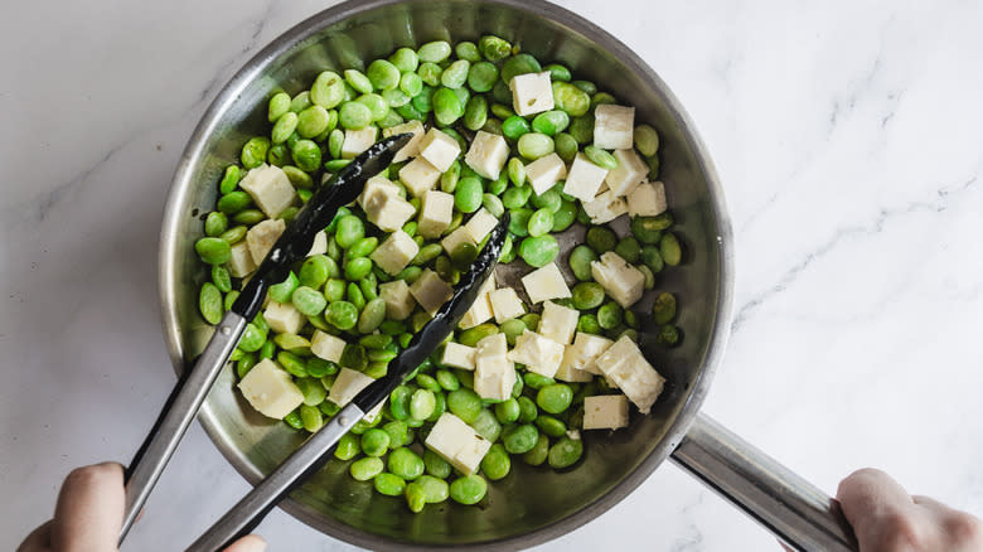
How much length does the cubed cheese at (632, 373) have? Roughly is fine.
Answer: 4 cm
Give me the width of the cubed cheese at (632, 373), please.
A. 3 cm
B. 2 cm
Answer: B
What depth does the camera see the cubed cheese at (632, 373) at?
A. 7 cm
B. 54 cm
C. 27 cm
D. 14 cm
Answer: B
